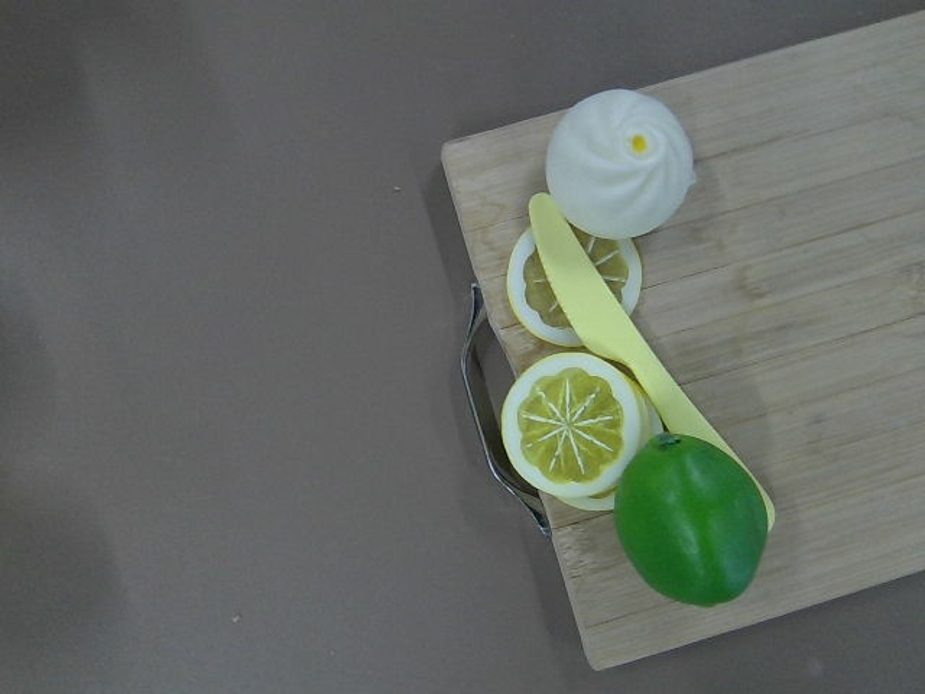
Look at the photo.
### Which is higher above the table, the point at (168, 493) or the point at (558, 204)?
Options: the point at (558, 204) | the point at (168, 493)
the point at (558, 204)

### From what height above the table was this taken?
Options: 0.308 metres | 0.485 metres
0.308 metres

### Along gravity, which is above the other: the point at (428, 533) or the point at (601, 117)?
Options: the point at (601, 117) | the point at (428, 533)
the point at (601, 117)

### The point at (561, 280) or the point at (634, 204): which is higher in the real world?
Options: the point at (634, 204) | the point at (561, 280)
the point at (634, 204)

